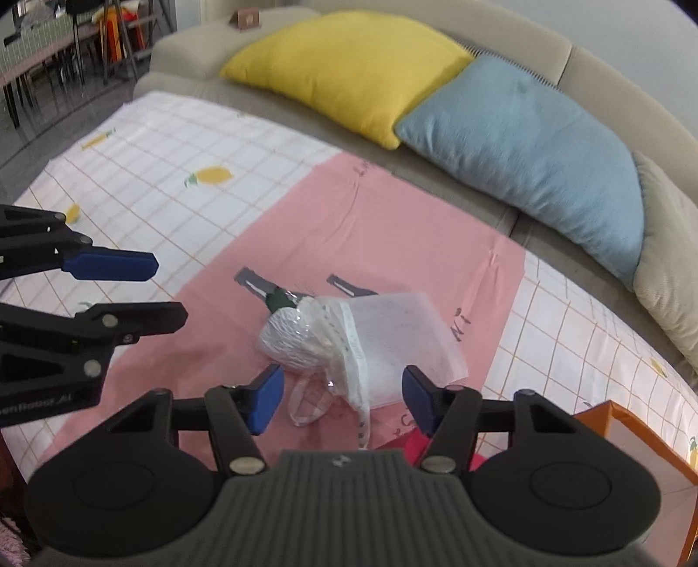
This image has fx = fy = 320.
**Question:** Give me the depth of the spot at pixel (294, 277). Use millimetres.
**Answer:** ~321 millimetres

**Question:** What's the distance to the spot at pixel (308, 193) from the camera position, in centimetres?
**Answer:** ~38.5 centimetres

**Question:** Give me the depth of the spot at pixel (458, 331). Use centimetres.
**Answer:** ~30.7 centimetres

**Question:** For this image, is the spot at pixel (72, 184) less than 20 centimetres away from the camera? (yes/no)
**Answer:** no

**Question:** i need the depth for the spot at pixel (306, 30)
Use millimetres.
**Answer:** ~487 millimetres

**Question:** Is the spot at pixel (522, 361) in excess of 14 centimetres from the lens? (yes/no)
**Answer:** yes

